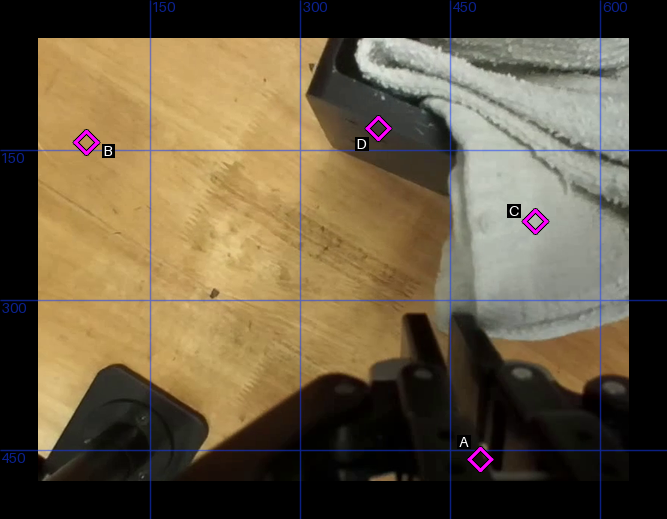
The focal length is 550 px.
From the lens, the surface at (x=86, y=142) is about 33.2 cm away.
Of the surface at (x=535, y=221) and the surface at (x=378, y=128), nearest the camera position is the surface at (x=535, y=221).
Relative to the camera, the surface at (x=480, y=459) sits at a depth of 9.0 cm.
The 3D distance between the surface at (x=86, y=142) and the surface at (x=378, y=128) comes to 21.7 cm.
